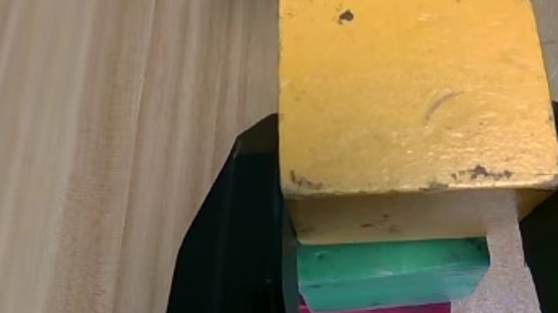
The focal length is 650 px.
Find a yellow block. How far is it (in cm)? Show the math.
Pixel: (417, 133)
Edges: (280, 107), (549, 92)
Apparent size = sqrt((549 - 280)**2 + (107 - 92)**2) = 269 px
True size ~ 3.9 cm
Distance = focal length * true size / apparent size = 650 * 3.9 / 269 = 9.4 cm
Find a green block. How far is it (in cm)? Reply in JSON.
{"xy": [349, 276], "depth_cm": 12.4}
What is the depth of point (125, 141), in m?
0.23
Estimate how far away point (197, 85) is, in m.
0.24
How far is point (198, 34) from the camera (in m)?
0.25
